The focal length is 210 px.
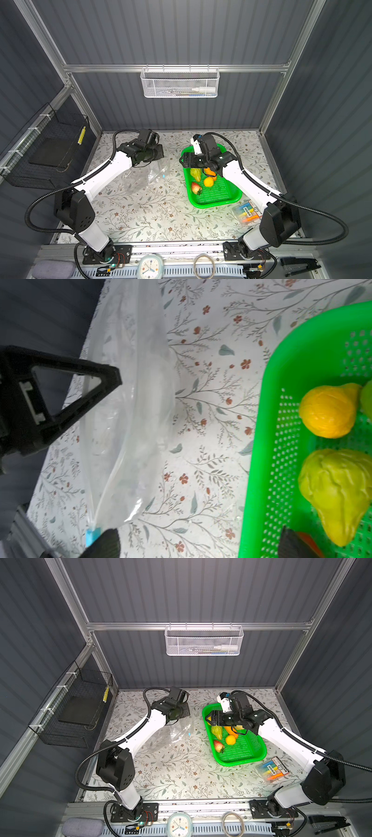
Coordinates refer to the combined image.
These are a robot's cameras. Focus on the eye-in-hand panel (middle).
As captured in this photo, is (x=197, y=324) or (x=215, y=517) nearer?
(x=215, y=517)

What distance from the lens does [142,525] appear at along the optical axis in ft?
1.226

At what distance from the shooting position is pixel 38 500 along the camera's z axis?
58.2cm

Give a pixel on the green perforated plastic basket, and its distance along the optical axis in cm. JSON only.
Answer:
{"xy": [270, 434], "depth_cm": 19.6}

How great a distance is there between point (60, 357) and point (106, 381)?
0.037 metres

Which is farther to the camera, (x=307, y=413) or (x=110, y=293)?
(x=110, y=293)

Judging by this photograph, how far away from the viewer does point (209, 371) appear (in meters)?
0.362

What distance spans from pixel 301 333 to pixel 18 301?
0.658 metres

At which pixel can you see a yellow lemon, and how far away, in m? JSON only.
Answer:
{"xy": [329, 411], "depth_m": 0.203}

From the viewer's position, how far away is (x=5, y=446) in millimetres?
136

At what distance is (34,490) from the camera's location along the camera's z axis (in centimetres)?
66.2

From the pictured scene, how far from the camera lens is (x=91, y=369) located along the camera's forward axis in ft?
0.582

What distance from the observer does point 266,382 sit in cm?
20.5

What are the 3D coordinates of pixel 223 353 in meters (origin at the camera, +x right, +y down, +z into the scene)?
(0.065, -0.102, 0.353)

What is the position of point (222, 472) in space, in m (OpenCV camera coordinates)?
(0.055, 0.075, 0.311)

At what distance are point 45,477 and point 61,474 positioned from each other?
77 mm

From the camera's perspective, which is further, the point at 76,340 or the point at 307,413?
the point at 76,340

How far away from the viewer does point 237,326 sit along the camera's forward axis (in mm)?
349

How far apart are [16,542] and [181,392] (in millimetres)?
609

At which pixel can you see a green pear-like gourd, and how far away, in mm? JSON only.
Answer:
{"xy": [338, 492], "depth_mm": 175}
